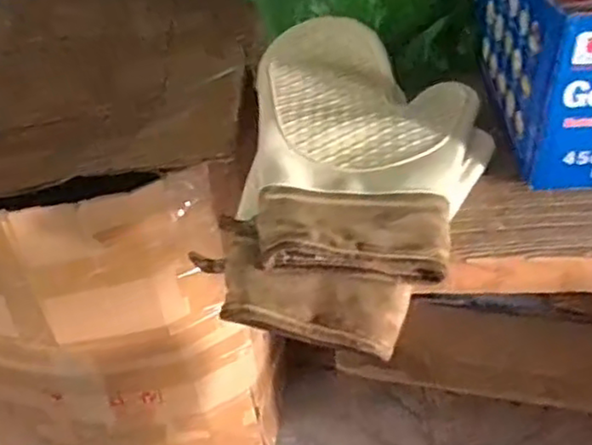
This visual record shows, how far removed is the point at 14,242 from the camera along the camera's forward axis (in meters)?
0.624

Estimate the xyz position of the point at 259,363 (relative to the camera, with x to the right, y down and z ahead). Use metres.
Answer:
(-0.049, 0.185, 0.885)

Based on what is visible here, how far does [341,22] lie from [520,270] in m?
0.284

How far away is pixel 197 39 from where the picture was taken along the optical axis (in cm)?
95.0

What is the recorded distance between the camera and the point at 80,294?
685mm

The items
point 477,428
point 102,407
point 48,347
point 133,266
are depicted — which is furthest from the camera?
point 477,428

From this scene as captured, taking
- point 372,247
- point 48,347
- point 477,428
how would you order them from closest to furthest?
1. point 372,247
2. point 48,347
3. point 477,428

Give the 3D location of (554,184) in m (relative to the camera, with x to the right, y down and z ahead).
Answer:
(0.197, -0.030, 0.515)

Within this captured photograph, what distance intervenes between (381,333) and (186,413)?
1.590ft

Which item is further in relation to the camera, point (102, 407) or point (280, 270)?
point (102, 407)

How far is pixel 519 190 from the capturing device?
52.5 centimetres

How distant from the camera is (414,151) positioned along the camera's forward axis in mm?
525

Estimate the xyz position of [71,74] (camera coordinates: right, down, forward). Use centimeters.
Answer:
(-33.0, -21.8, 95.7)

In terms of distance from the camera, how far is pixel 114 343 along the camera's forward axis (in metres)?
0.735

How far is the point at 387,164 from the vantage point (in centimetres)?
51.6

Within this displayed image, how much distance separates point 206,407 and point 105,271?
0.898 ft

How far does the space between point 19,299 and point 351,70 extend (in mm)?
411

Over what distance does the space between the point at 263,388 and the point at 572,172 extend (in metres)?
0.558

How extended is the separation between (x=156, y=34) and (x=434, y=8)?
49.3cm

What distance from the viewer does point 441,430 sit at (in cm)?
102.6

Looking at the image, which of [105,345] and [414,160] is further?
[105,345]

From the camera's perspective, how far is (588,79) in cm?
45.2

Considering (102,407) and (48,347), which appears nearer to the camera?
(48,347)
